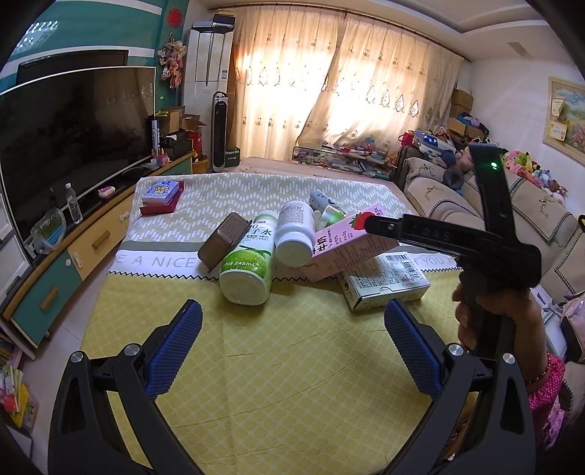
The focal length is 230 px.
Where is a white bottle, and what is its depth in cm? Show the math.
Position in the image: (295, 228)
Edge pixels: (275, 234), (314, 234)
Span in pixels = 314 − 275 = 39 px
Physical span ≈ 4.3 cm
Depth = focal length × physical span / span in pixels = 230 × 4.3 / 39 = 25.4 cm
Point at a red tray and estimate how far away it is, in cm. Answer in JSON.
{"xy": [145, 210], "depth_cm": 34.9}
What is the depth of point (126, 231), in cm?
120.0
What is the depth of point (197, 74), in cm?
177.6
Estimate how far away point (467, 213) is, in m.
1.341
